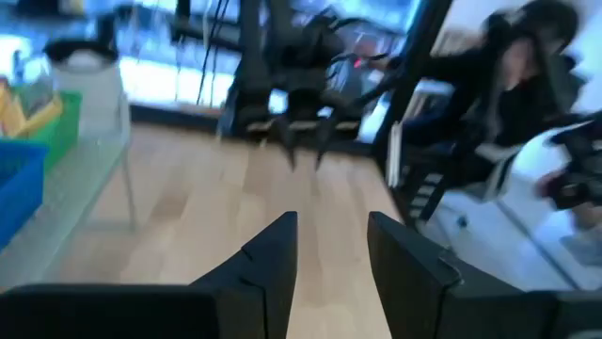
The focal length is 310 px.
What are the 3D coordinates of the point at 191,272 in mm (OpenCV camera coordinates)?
(-157, 140, 423)

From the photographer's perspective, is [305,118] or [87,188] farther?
[305,118]

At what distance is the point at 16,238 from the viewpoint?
24.2cm

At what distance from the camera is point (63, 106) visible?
310mm

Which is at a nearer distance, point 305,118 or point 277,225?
point 277,225

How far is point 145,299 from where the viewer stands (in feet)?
0.115

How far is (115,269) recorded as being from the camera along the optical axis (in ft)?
1.313

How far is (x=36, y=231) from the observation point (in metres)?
0.251

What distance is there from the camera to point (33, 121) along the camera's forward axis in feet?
0.937

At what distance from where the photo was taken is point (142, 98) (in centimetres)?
75.4

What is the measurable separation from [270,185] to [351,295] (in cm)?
26.9

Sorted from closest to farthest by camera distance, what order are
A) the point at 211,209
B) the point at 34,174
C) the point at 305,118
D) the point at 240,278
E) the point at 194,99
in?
the point at 240,278
the point at 34,174
the point at 305,118
the point at 211,209
the point at 194,99

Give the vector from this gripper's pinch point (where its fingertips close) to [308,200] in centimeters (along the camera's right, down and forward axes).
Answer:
(-0.1, 3.6, 50.0)

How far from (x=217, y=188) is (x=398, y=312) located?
1.744ft

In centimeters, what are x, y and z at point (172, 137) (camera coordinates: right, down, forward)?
(-29.3, -7.9, 67.8)

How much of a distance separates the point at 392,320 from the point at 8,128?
0.365 meters

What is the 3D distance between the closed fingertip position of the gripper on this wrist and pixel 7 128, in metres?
0.336

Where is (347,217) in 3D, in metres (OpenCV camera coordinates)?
(0.086, 0.087, 0.597)

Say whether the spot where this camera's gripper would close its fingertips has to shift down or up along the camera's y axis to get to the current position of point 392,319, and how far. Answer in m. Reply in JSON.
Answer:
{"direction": "down", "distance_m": 0.021}

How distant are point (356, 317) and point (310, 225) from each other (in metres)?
0.178

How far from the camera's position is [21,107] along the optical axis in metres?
0.297

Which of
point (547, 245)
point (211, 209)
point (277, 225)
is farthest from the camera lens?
point (547, 245)

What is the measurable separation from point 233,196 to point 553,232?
2.689m

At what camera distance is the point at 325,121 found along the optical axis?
465 millimetres

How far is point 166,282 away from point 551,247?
8.528 feet

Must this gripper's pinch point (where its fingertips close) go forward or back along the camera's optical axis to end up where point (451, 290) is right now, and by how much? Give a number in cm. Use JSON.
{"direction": "back", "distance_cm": 5.2}

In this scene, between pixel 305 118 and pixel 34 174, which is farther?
pixel 305 118
